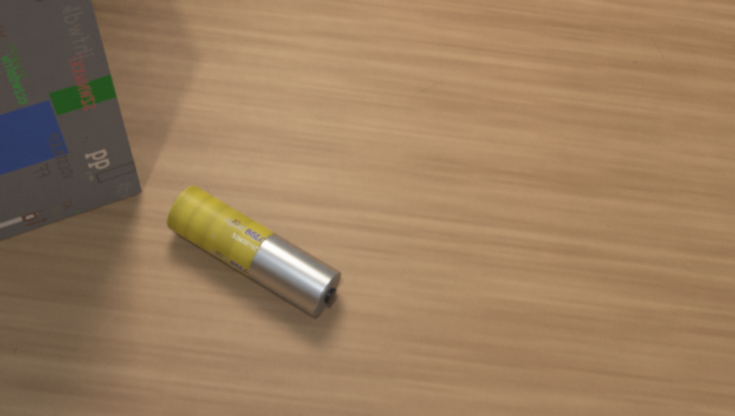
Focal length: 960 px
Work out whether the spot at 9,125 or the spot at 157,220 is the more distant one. spot at 157,220
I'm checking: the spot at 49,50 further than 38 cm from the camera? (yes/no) No
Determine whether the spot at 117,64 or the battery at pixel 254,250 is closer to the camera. battery at pixel 254,250
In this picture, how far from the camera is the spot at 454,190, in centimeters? 29.2
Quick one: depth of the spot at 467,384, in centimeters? 26.2
